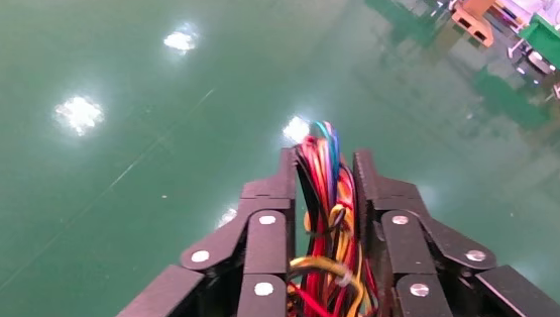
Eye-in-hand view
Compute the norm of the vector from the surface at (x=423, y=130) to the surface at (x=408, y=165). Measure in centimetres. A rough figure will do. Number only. 50
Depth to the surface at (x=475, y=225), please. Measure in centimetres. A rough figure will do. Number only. 245
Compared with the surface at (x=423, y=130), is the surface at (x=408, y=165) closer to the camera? yes
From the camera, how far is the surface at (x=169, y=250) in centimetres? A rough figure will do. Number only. 141
